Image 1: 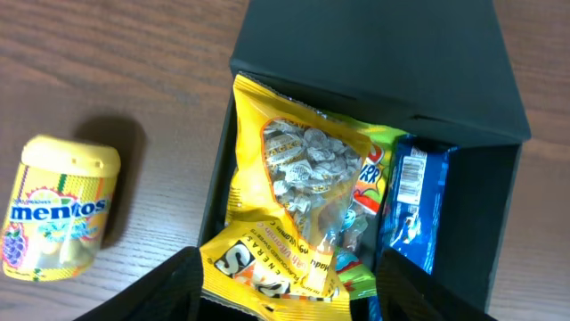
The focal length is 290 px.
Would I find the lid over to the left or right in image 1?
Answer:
left
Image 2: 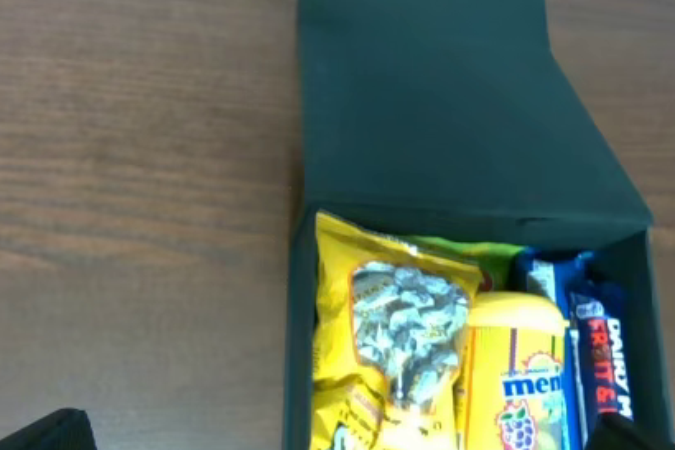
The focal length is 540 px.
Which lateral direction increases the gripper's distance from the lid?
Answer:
left
